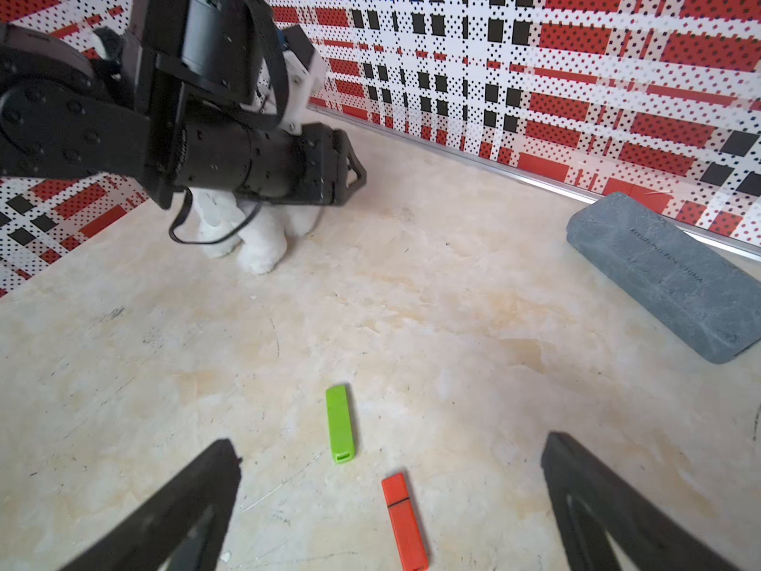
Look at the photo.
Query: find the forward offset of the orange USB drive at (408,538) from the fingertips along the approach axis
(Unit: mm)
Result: 60 millimeters along the approach axis.
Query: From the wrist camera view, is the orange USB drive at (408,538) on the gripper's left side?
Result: No.
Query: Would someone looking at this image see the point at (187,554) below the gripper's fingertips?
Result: Yes.
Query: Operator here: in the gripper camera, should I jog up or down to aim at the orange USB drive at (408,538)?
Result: Go down to aim at the orange USB drive at (408,538).
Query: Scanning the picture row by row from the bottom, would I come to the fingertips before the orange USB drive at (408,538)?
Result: No.
